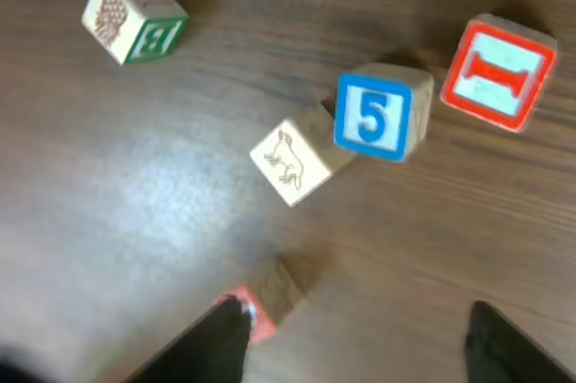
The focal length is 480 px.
Q1. If I nudge the cube at pixel column 134, row 19 horizontally to decrease its separation from the gripper, does it move left or right?
A1. Right

Q2. Wiping the photo from its left edge toward its right edge, which gets reached sooner, the pale wooden block at pixel column 296, row 156 or the cube at pixel column 134, row 19?
A2. The cube

Q3. Rejecting the object shown higher in the frame, which of the cube at pixel column 134, row 19 or the pale wooden block at pixel column 296, row 156 would be chosen?
A3. The pale wooden block

